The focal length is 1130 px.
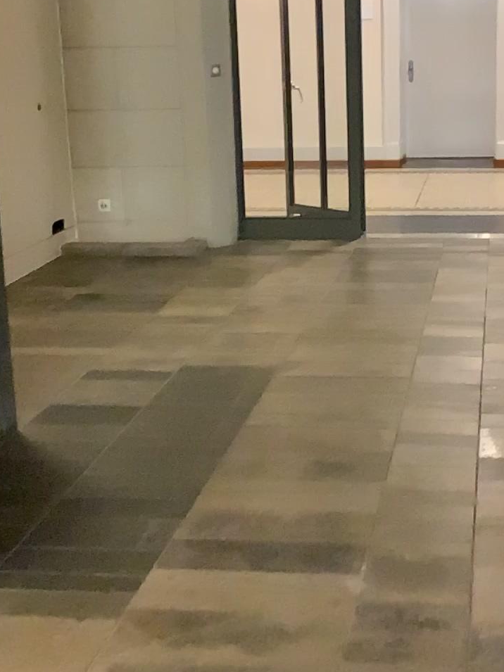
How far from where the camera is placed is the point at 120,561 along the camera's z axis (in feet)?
11.0

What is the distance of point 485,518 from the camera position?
343cm

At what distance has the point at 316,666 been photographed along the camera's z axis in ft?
9.01

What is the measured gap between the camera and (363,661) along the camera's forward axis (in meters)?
2.75

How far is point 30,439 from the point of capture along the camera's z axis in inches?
169

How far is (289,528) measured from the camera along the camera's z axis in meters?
3.47

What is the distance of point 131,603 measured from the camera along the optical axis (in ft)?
10.2

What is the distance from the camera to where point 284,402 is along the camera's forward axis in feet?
15.0
